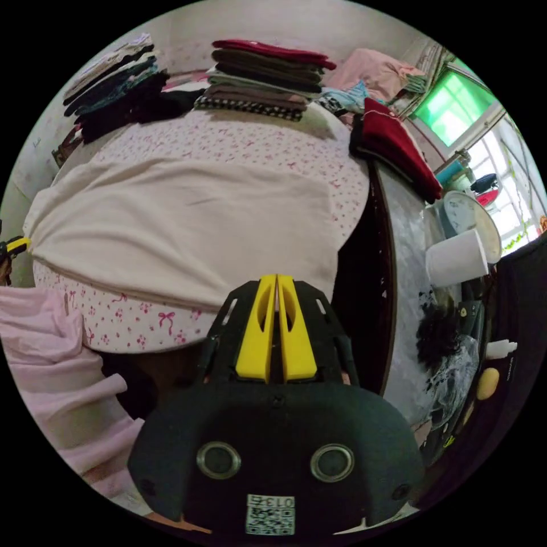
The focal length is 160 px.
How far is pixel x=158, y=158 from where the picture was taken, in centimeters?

That's 30.1 cm.

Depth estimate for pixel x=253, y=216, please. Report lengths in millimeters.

312 mm.

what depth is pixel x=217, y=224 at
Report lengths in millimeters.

295 mm or so.

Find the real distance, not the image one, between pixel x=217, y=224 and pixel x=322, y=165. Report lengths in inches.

14.6 in

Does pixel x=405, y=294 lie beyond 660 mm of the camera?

no

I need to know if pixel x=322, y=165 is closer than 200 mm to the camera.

no

